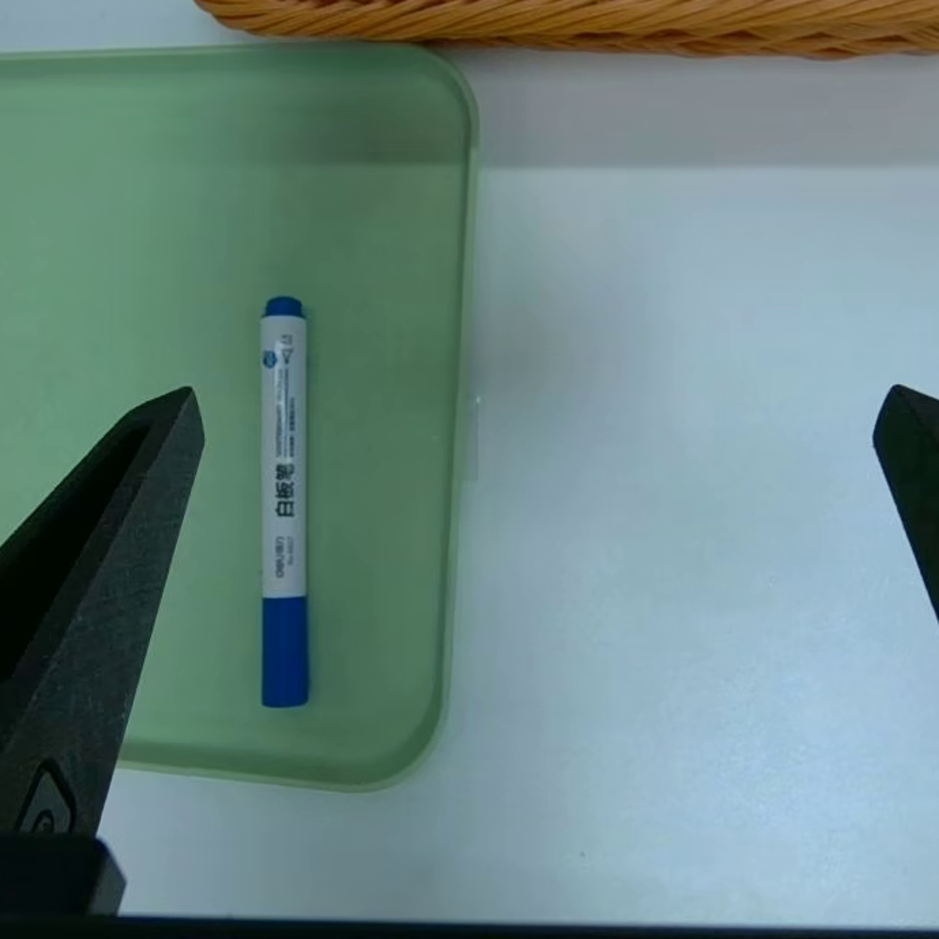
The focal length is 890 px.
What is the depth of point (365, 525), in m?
0.322
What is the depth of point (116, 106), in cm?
34.9
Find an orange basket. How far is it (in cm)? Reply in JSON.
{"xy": [825, 10], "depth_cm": 22.7}
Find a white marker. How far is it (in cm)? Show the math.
Position in the image: (285, 320)
Opposite edges: (282, 297), (285, 706)
Size in pixels = sqrt((285 - 282)^2 + (706 - 297)^2) = 409 px
Real size ≈ 14.4 cm
Distance from the camera = focal length * real size / size in pixels = 890 * 14.4 / 409 = 31.3 cm
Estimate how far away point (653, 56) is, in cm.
32.2
